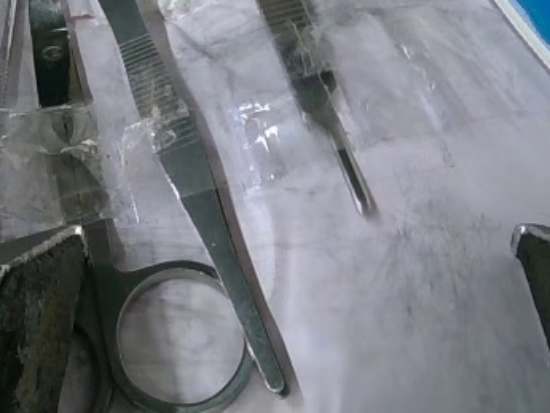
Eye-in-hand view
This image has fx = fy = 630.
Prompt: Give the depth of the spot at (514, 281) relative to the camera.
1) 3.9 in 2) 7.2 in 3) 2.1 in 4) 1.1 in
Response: 1

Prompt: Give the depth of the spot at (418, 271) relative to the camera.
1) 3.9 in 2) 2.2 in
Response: 1

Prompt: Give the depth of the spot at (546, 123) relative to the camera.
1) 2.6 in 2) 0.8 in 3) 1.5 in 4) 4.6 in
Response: 4

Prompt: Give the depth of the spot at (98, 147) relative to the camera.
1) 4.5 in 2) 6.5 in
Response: 1

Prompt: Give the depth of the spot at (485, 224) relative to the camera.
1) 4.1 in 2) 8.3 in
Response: 1

